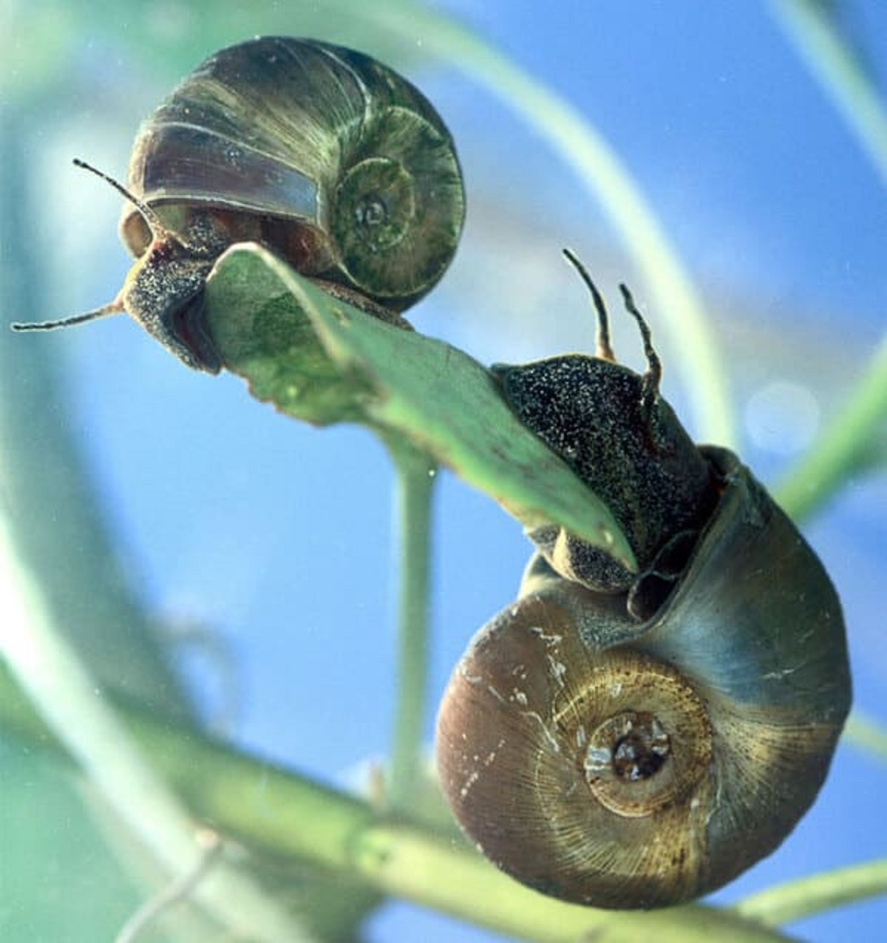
the spiral snail shell located at [649, 701] to the dark green snail shell located at [310, 164] dist: 0.039 m
the spiral snail shell located at [649, 701] width (real): 0.028 m
